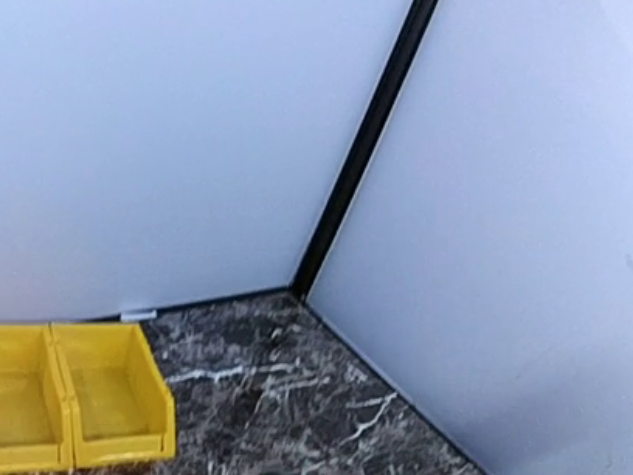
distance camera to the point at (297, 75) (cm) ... 78.8
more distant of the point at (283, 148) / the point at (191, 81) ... point at (283, 148)
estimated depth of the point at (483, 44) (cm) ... 81.6
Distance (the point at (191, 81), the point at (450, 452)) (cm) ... 67.5
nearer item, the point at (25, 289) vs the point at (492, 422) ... point at (25, 289)
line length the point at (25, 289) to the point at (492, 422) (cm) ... 76.3
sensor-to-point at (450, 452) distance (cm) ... 78.4
